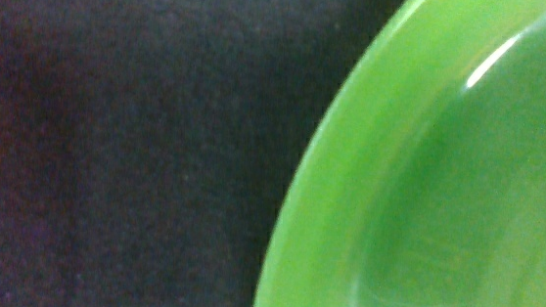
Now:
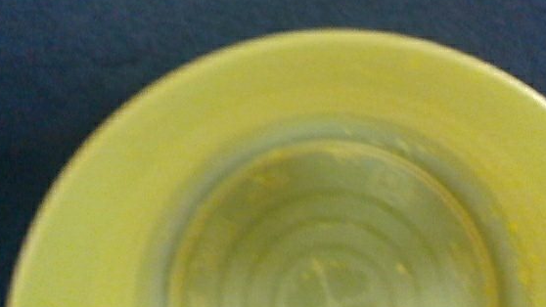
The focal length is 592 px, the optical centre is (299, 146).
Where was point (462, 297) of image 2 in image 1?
out of view
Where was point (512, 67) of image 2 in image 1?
out of view
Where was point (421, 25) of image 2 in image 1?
out of view
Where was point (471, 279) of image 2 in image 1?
out of view
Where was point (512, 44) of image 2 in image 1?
out of view
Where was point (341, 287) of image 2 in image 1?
out of view
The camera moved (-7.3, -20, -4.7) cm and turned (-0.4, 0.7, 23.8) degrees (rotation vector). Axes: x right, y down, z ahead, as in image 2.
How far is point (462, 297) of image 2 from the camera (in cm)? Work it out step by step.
Same point in image 1: out of view, so can't triangulate
Depth ≈ 15.0 cm
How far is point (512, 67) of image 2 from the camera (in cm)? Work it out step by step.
Same point in image 1: out of view, so can't triangulate
Depth ≈ 15.1 cm
